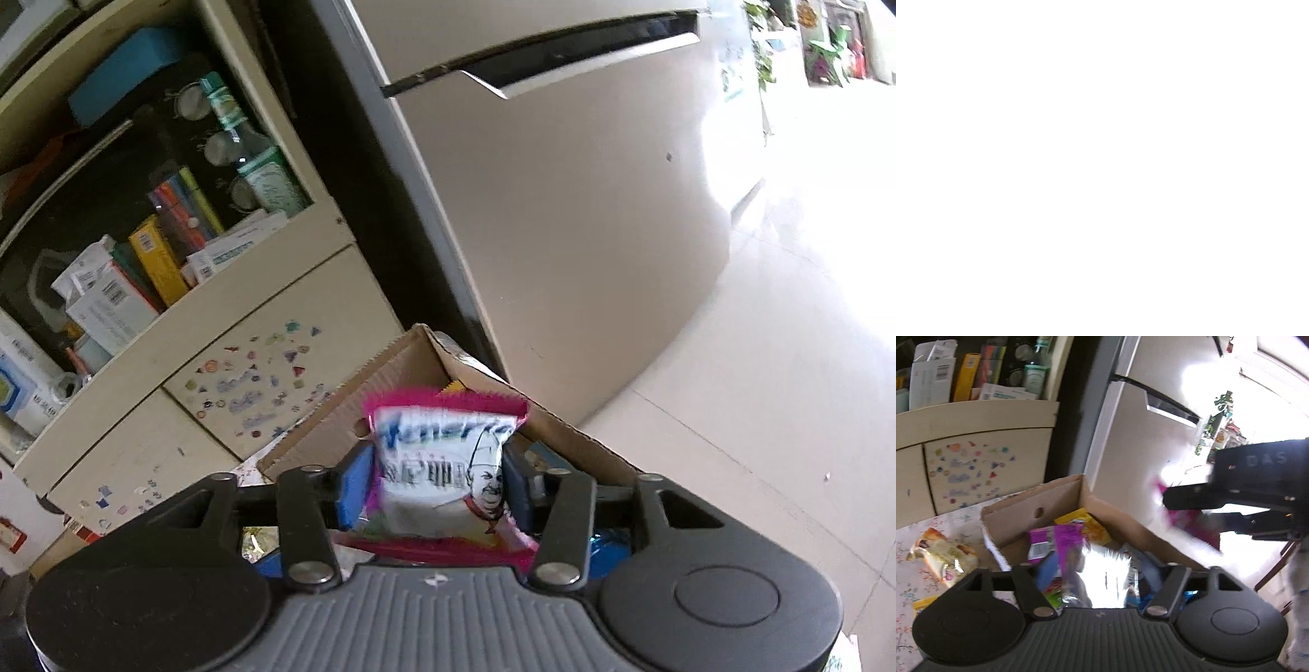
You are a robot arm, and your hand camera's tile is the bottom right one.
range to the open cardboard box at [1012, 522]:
25 cm
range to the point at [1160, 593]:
7 cm
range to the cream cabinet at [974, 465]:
30 cm
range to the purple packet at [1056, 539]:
24 cm
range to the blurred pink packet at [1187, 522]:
13 cm
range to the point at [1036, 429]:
35 cm
